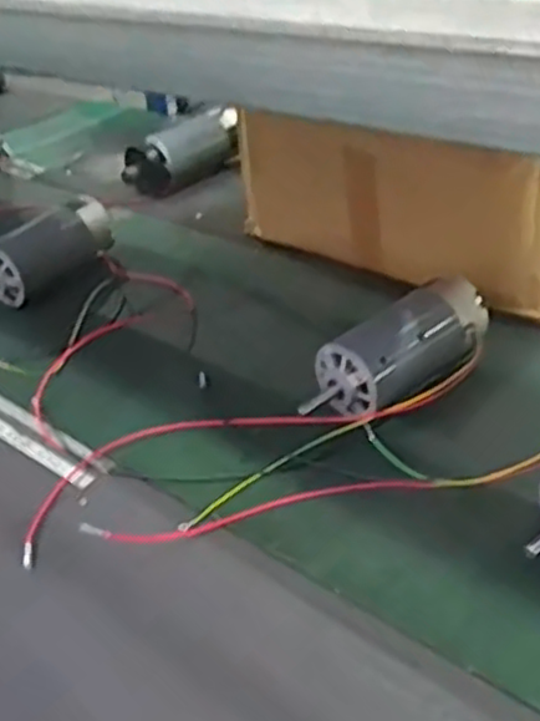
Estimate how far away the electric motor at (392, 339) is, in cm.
80.1
